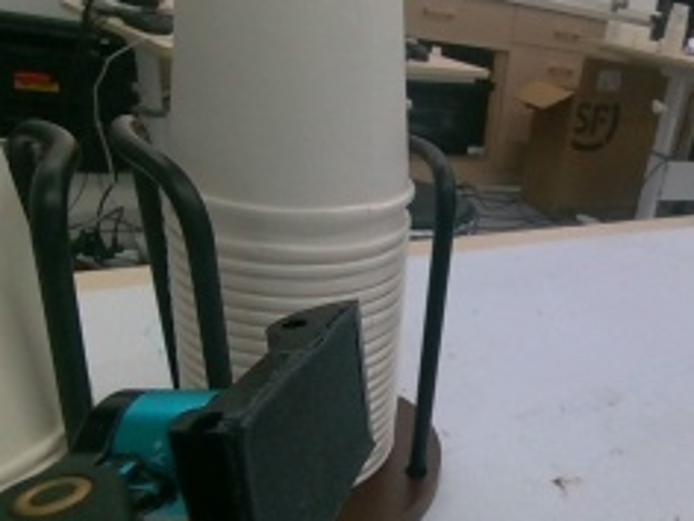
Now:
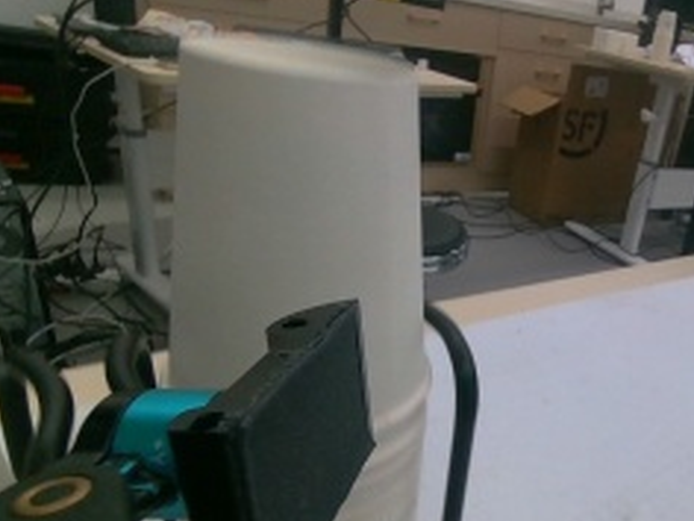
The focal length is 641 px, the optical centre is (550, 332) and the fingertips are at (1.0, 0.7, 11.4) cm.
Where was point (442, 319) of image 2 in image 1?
[428, 147]
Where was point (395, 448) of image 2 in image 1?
[379, 272]
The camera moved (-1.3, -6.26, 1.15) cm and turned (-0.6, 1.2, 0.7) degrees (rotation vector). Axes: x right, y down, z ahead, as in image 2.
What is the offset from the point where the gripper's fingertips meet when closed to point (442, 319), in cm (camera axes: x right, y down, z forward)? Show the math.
In image 1: (428, 147)
Lens distortion: small
With the camera's turn undone = (428, 147) rotated by (0.6, -1.2, -0.7) degrees = (411, 140)
Disparity in y = 140 - 319 = -179 px
Pixels from centre = 140 - 332 = -192 px
Depth = (focal length · move down - pixels from centre · move ahead) / disparity = (641 · (-6.26) - (-192) · 1.15) / (-179) = (-4012.66 - (-220.8)) / (-179) = -3791.86 / (-179) = 21.2 cm
Right of the camera = (x - centre x) · depth / focal length = (442 - 550) · 21.2 / 641 = -3.6 cm
Down from the camera = (y - centre y) · depth / focal length = (319 - 332) · 21.2 / 641 = -0.4 cm
Offset = (right, down, depth) - fingertips = (-3.6, -0.4, 21.2) - (1.0, 0.7, 11.4) = (-4.6, -1.1, 9.8) cm
Would the fingertips close on that exact spot? no
